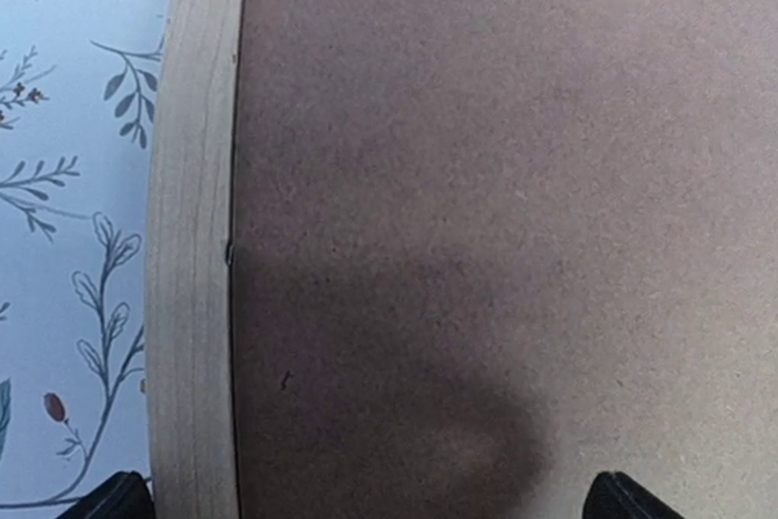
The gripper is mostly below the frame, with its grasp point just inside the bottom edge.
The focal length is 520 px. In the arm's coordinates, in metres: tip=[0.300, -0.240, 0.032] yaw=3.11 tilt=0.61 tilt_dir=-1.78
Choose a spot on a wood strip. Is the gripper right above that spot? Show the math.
Wood strip: pixel (186, 294)
Where the gripper would land: (361, 488)
Offset right in the image: about -0.037 m
Offset up in the image: about 0.042 m
Image right, in the arm's axes = (cos(yaw), sin(yaw)) = (cos(3.11), sin(3.11)) = (-1.000, 0.032)
Image up, in the arm's axes = (-sin(yaw), cos(yaw)) = (-0.032, -1.000)
Move = offset right * image right + offset up * image up = -0.037 * (-1.000, 0.032) + 0.042 * (-0.032, -1.000) = (0.036, -0.043) m
Goal = tip + move = (0.300, -0.240) + (0.036, -0.043) = (0.336, -0.283) m
Distance to move = sqrt(0.036^2 + (-0.043)^2) = 0.056 m
Lined up (within 0.02 m)? 0.056 >= 0.02, so no
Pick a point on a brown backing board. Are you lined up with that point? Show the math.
Brown backing board: pixel (548, 189)
Where the gripper would land: (361, 488)
Offset right in the image: about 0.048 m
Offset up in the image: about 0.070 m
Image right, in the arm's axes = (cos(yaw), sin(yaw)) = (cos(3.11), sin(3.11)) = (-1.000, 0.032)
Image up, in the arm's axes = (-sin(yaw), cos(yaw)) = (-0.032, -1.000)
Move = offset right * image right + offset up * image up = 0.048 * (-1.000, 0.032) + 0.070 * (-0.032, -1.000) = (-0.050, -0.068) m
Goal = tip + move = (0.300, -0.240) + (-0.050, -0.068) = (0.250, -0.308) m
Distance to move = sqrt((-0.050)^2 + (-0.068)^2) = 0.084 m
Lined up (within 0.02 m)? 0.084 >= 0.02, so no
